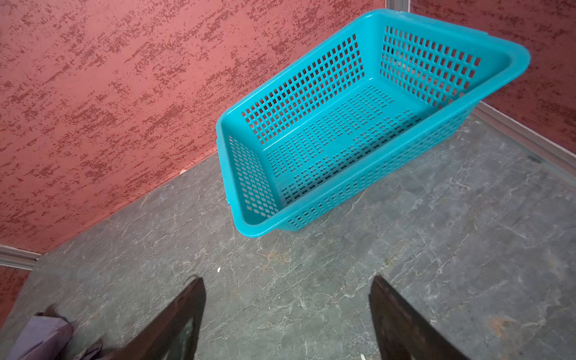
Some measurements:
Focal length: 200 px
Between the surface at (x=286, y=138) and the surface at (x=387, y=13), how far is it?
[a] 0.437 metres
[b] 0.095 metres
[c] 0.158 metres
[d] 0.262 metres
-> d
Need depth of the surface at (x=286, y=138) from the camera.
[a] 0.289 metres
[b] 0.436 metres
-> b
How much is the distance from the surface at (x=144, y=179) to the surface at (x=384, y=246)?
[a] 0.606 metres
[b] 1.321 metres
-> a
